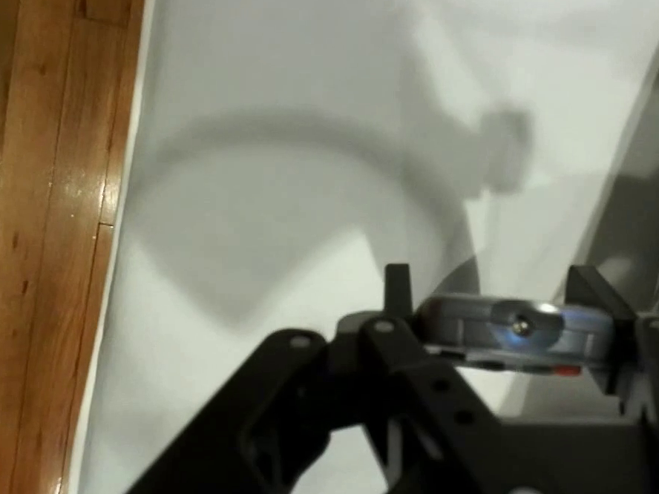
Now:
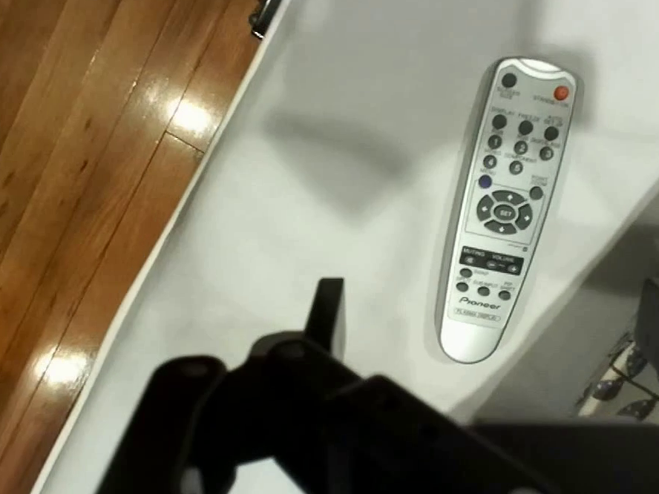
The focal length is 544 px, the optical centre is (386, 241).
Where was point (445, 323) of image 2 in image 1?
hidden
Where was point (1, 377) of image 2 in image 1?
out of view
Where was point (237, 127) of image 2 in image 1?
[132, 195]
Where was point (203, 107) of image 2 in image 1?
hidden
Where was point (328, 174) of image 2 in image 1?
[258, 215]
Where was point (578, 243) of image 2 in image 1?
[570, 199]
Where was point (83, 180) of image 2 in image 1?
[29, 302]
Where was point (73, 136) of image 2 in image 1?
[3, 261]
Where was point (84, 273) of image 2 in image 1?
[63, 397]
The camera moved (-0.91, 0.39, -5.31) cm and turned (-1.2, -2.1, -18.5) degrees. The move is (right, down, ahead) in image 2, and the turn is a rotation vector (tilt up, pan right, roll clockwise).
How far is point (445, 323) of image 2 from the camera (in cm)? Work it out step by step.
In image 1: hidden, so can't triangulate
Estimated depth ≈ 31.7 cm
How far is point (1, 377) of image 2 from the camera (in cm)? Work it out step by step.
In image 1: out of view, so can't triangulate
Estimated depth ≈ 96.4 cm
